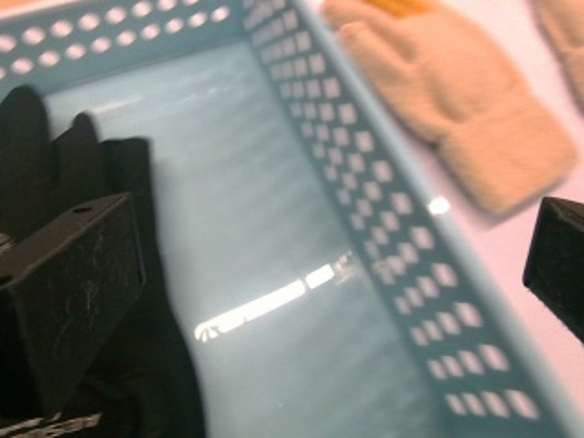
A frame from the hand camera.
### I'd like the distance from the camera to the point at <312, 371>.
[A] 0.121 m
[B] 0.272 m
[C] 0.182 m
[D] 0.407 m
[C] 0.182 m

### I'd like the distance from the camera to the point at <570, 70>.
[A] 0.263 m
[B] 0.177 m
[A] 0.263 m

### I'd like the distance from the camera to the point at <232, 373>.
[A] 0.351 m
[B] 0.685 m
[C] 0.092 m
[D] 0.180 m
[D] 0.180 m

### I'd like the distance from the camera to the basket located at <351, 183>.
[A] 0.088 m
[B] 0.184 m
[B] 0.184 m

